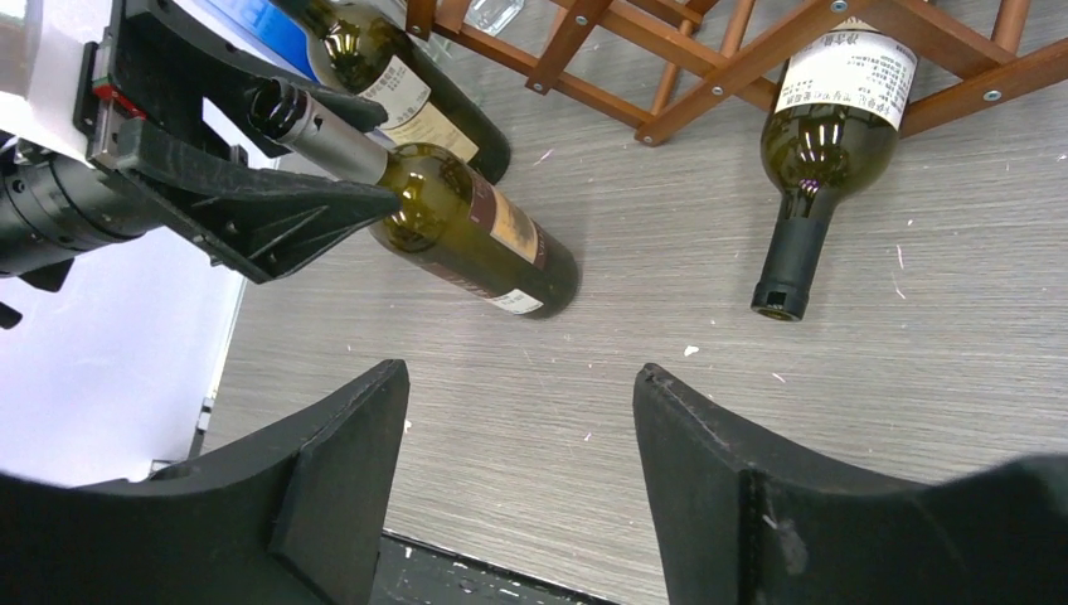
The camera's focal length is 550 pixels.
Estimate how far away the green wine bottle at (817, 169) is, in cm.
30.7
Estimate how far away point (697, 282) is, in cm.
43.0
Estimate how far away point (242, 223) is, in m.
0.255
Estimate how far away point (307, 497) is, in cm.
8.4
